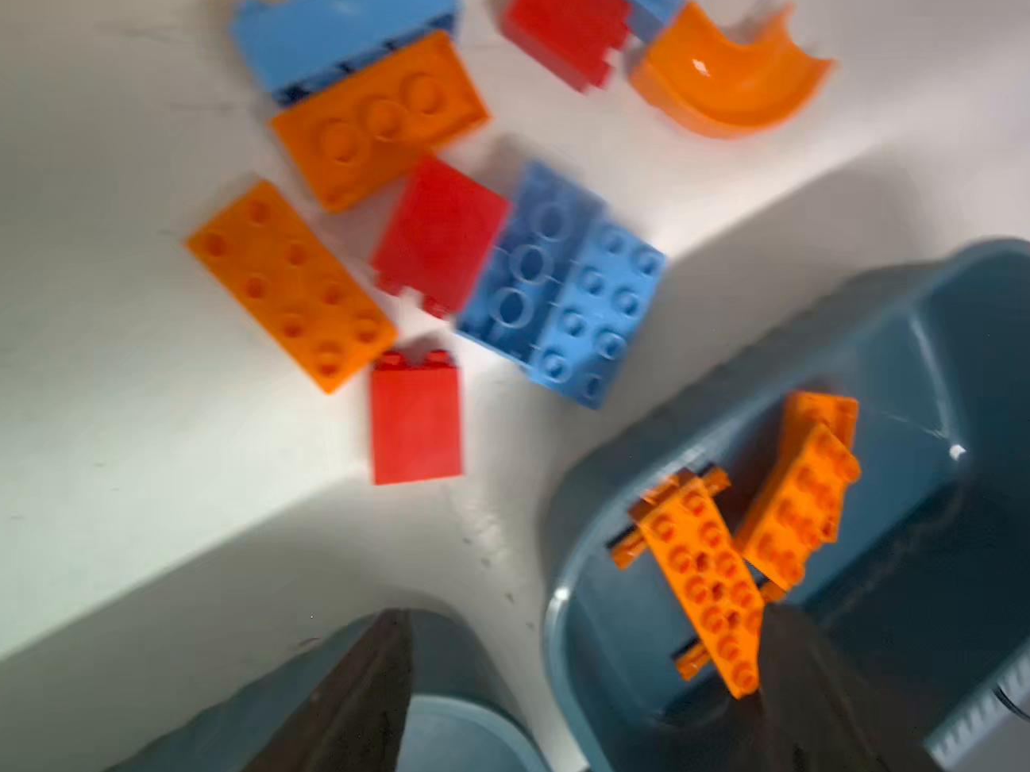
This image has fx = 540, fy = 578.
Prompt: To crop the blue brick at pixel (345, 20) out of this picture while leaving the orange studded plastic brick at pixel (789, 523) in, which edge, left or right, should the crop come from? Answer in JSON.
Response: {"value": "left"}

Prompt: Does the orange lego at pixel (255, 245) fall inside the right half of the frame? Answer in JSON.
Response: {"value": "no"}

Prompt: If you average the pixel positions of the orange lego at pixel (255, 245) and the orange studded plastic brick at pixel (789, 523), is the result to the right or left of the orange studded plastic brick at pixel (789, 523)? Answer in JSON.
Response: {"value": "left"}

